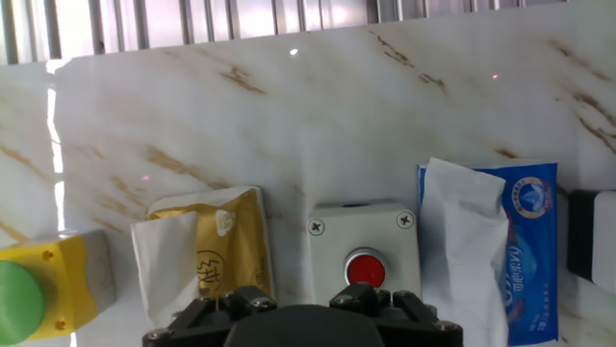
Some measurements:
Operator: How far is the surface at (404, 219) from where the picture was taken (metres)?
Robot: 0.292
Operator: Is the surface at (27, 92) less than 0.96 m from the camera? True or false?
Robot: true
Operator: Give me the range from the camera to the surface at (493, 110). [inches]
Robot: 14.5
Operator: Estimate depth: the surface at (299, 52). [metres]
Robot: 0.373
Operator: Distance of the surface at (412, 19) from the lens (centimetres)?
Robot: 36.8
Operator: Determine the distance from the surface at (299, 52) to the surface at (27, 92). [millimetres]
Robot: 243
